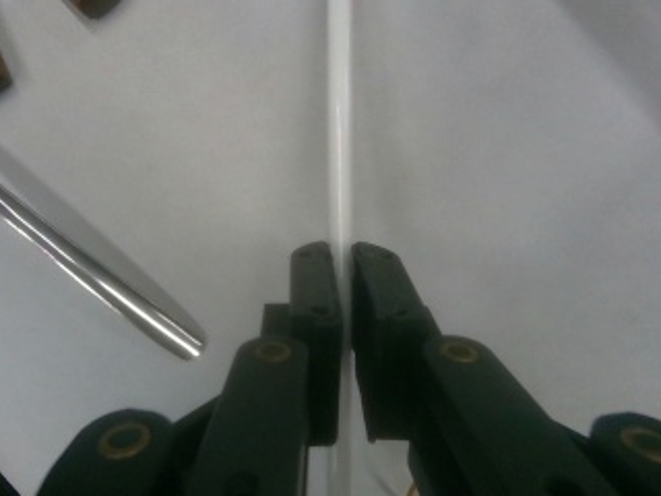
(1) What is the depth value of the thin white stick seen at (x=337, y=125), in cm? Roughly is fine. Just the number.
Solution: 13
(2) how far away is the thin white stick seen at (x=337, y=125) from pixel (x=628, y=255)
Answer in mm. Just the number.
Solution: 92
